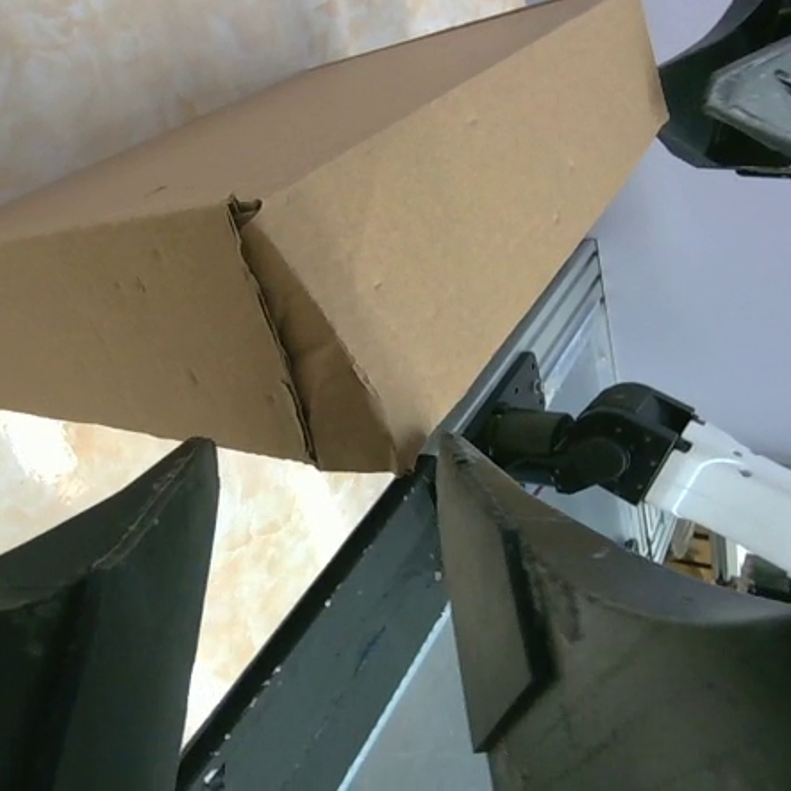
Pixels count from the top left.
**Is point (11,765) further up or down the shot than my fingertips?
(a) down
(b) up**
a

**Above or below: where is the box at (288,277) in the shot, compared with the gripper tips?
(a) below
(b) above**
b

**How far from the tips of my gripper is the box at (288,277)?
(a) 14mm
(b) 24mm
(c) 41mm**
c

